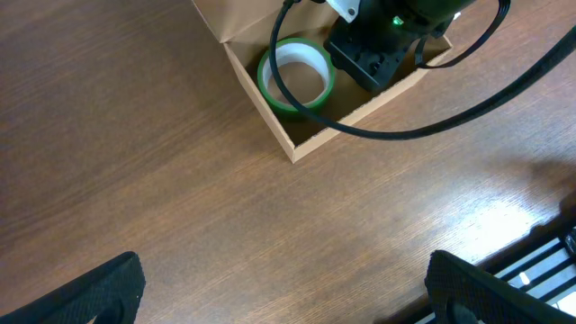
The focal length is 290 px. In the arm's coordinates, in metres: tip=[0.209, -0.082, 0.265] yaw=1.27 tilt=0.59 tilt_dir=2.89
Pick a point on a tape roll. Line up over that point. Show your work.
Tape roll: pixel (297, 49)
Going straight down, the gripper lands at: (294, 218)
Offset right in the picture ≈ 0.001 m
Offset up in the picture ≈ 0.213 m
Picture right, in the arm's axes = (cos(yaw), sin(yaw)) = (cos(1.27), sin(1.27)) = (0.296, 0.955)
Picture up, in the arm's axes = (-sin(yaw), cos(yaw)) = (-0.955, 0.296)
Move = offset right × picture right + offset up × picture up = 0.001 × (0.296, 0.955) + 0.213 × (-0.955, 0.296) = (-0.203, 0.064) m
Goal = tip + move = (0.209, -0.082) + (-0.203, 0.064) = (0.006, -0.018) m
Distance to move = √((-0.203)² + 0.064²) = 0.213 m
Lined up to begin with (within 0.02 m)? 0.213 ≥ 0.02, so no
